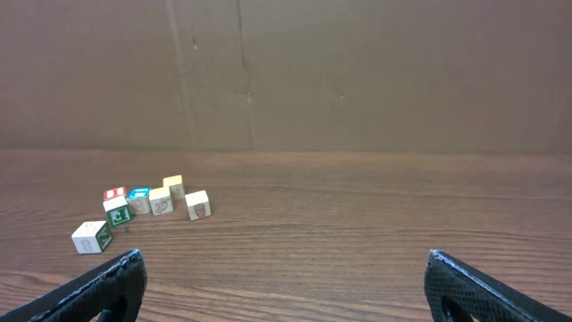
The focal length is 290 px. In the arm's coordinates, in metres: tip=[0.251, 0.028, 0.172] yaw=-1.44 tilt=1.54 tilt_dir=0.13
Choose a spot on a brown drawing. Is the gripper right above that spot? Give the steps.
Brown drawing: at (199, 207)
Where the gripper would land: below the image
Gap right in the image ~ -0.133 m
Gap up in the image ~ 0.283 m
Image right, in the arm's axes = (cos(yaw), sin(yaw)) = (cos(-1.44), sin(-1.44)) = (0.130, -0.991)
Image up, in the arm's axes = (-sin(yaw), cos(yaw)) = (0.991, 0.130)
Move = gap right * image right + gap up * image up = -0.133 * (0.130, -0.991) + 0.283 * (0.991, 0.130) = (0.263, 0.169) m
Target = tip + move = (0.251, 0.028) + (0.263, 0.169) = (0.514, 0.197) m
Length of the move = sqrt(0.263**2 + 0.169**2) = 0.313 m
Lined up (within 0.02 m)? 0.313 >= 0.02, so no
